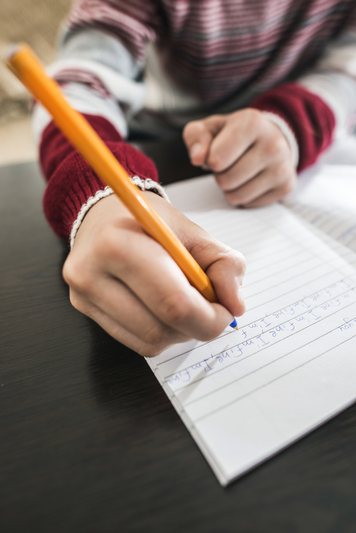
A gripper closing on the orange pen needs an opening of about 0.3 inches.
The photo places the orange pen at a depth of 5.2 inches.
